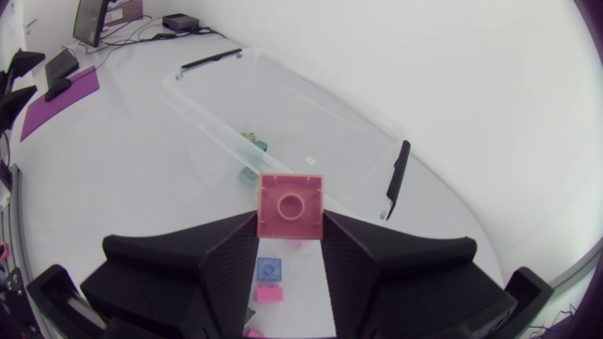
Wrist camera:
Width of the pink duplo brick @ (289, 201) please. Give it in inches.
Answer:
1.2
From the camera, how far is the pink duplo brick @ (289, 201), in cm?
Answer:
10.1
